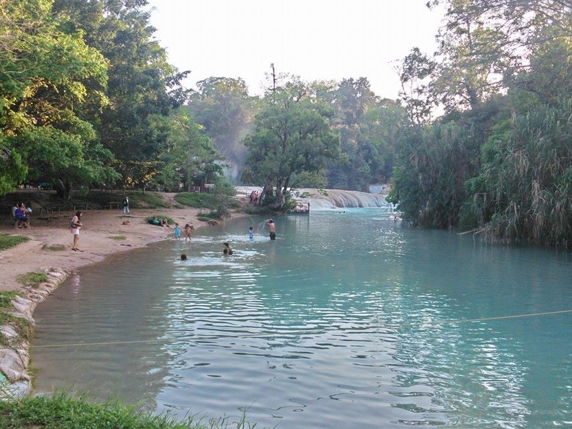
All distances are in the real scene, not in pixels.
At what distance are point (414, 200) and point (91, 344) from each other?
30465 mm

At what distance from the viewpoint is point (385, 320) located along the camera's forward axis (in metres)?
12.1

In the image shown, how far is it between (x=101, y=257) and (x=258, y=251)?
6263mm

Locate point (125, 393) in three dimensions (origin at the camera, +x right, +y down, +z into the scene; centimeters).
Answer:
(-206, 231, 760)

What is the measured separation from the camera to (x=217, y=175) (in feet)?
191

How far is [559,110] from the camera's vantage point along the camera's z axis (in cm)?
2370

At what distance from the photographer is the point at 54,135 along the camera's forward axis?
24545 millimetres

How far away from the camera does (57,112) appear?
2692 cm

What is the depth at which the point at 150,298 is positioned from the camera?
45.6 ft

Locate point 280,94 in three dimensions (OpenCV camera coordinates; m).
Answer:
(-0.47, -9.86, 48.16)

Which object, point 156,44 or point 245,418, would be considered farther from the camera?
point 156,44

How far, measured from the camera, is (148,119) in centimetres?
3806

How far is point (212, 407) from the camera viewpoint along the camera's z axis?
722cm

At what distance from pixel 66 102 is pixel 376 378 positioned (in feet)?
77.0

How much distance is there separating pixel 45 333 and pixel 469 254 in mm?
17845

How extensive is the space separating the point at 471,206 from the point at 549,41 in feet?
33.1

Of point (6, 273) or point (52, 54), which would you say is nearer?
point (6, 273)

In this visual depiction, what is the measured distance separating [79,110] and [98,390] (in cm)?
2375

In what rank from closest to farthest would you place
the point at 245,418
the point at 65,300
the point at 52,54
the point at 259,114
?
the point at 245,418 < the point at 65,300 < the point at 52,54 < the point at 259,114

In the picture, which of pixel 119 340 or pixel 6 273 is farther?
pixel 6 273

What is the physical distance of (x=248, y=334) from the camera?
1073 centimetres

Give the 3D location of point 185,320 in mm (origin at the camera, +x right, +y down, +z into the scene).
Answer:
(-1996, 2104, 11753)

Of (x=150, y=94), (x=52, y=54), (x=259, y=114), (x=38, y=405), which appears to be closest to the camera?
(x=38, y=405)
